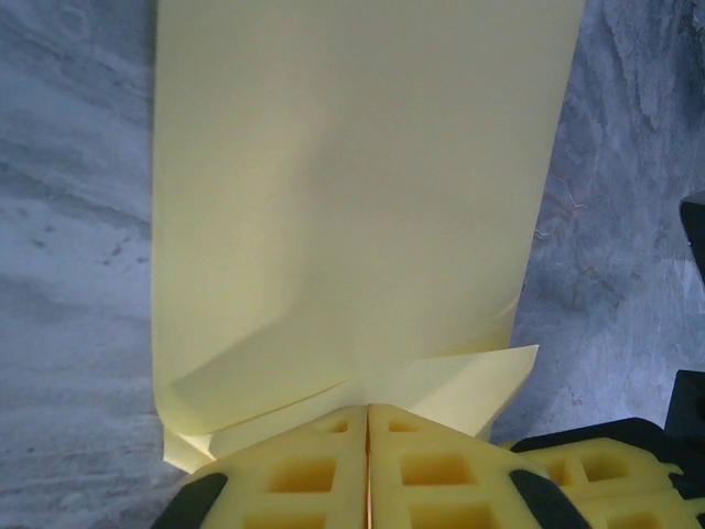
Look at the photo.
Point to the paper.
<353, 198>
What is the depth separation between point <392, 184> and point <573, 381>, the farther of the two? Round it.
about 9 centimeters
